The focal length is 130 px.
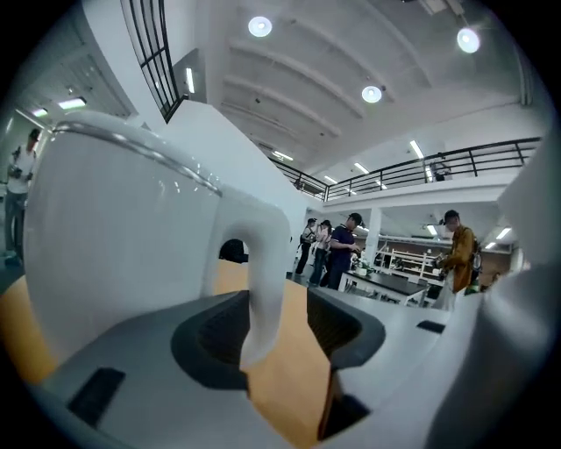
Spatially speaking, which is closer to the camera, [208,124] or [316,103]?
[208,124]

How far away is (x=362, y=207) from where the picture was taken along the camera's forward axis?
13.064ft

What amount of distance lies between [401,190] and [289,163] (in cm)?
701.7

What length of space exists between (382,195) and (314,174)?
5511 mm

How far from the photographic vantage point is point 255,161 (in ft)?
9.797

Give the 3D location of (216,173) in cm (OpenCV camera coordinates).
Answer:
(-135.8, -111.2, 260.9)

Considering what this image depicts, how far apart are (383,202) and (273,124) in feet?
19.587

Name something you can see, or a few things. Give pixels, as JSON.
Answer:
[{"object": "kettle", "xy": [131, 236]}]

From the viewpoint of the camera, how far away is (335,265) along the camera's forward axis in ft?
5.540

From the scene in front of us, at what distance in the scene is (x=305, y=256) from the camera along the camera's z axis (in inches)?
151.89

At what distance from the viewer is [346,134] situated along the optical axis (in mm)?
5161

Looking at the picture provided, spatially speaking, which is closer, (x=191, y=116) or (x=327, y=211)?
(x=191, y=116)

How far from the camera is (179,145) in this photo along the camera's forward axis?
221.0cm

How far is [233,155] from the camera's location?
9.016ft

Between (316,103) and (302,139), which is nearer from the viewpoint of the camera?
(316,103)

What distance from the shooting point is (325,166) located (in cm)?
675.9

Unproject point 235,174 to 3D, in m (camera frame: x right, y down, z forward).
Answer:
(-0.995, -1.113, 2.788)

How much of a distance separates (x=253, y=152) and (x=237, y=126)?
5.146 m
